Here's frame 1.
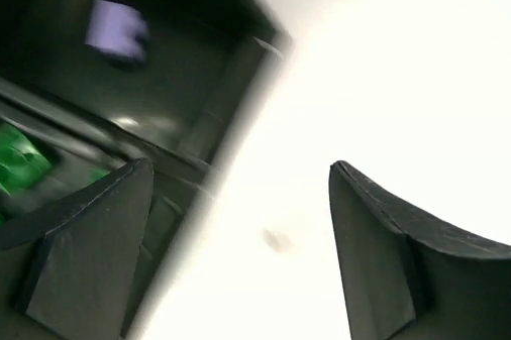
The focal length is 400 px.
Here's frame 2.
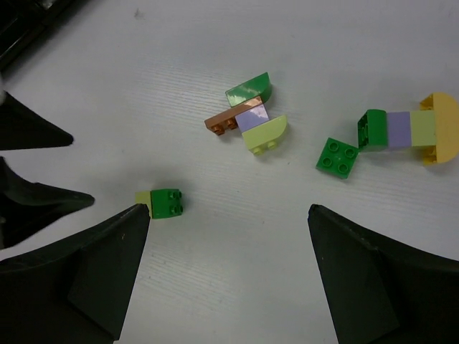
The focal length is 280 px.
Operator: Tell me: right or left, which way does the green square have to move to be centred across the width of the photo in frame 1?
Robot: Right.
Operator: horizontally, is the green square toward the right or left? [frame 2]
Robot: Right.
